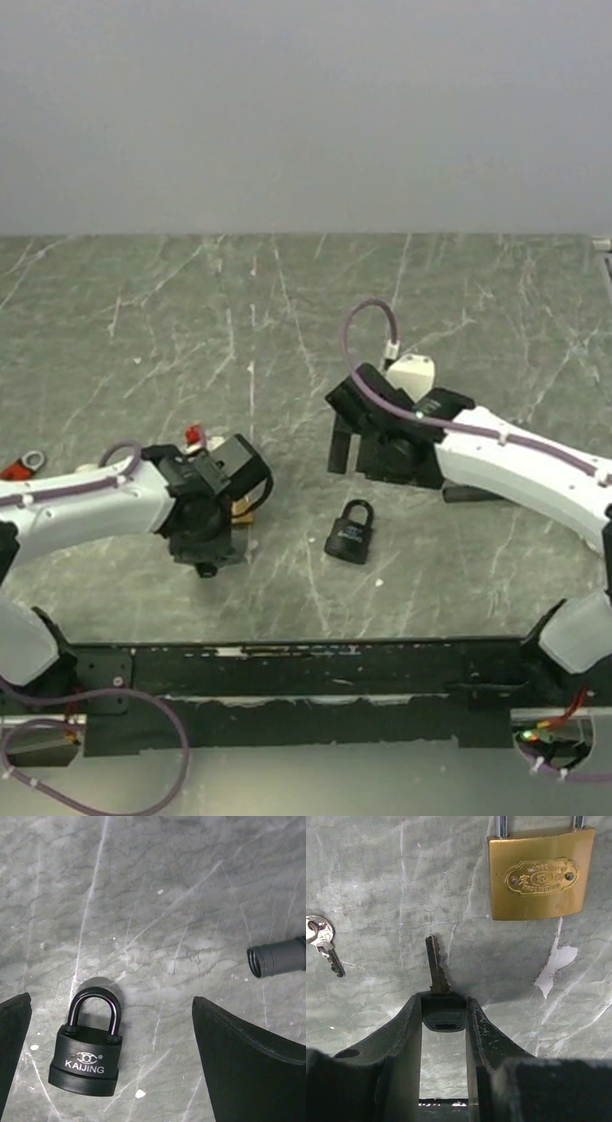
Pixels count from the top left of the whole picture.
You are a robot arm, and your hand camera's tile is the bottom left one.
<question>Would you say pixel x=35, y=855 or pixel x=273, y=1095 is farther from the camera?</question>
<answer>pixel x=35, y=855</answer>
<question>How far off is the black padlock at x=89, y=1050 from whoever took this picture? Give it in centimeters.</question>
<answer>21.1 cm</answer>
<question>How far is pixel x=216, y=908 from where the picture was taken? Give it in centimeters.</question>
<answer>20.8 cm</answer>
<question>Checking: how far is pixel x=166, y=905 from my camera right now? Give it in centimeters.</question>
<answer>20.5 cm</answer>
<question>Say the depth of pixel x=242, y=904. Give it in centimeters.</question>
<answer>20.8 cm</answer>
